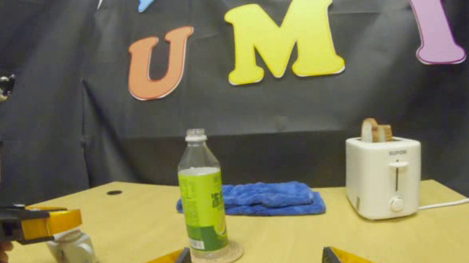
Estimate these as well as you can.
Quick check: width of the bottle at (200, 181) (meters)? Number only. 0.056
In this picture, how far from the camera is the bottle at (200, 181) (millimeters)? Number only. 328
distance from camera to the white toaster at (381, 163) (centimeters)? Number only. 40.7
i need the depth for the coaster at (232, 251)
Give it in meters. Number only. 0.364
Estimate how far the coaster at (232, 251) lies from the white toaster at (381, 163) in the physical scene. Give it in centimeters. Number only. 29.7
